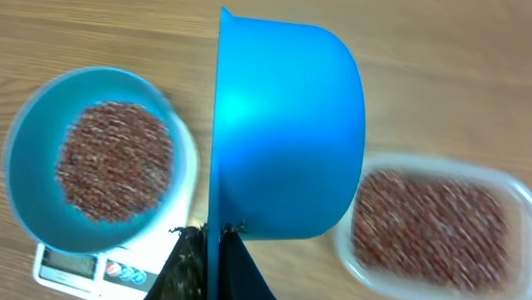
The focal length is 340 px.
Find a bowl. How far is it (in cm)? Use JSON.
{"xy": [91, 85], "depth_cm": 33.5}
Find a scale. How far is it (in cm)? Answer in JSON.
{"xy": [108, 278], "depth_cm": 35.6}
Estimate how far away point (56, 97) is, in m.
0.329
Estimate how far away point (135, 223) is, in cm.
33.2
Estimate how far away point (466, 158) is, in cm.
35.3
